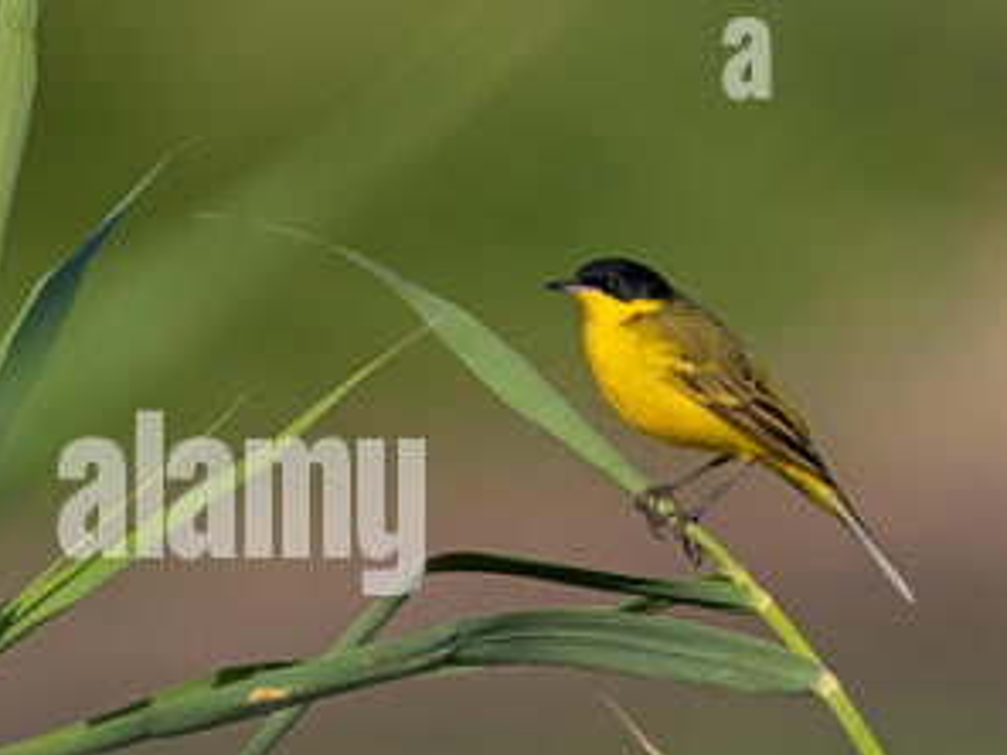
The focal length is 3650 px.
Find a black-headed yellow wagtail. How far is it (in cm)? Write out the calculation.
Location: (699, 392)
Endpoints: (576, 273), (910, 600)
Size in pixels = √((910 - 576)² + (600 - 273)²) = 467 px
Actual size ≈ 13.3 cm
Depth = focal length · actual size / size in pixels = 3650 · 13.3 / 467 = 104.0 cm
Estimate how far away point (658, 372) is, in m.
1.042
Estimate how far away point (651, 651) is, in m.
0.659
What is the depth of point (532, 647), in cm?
65.4
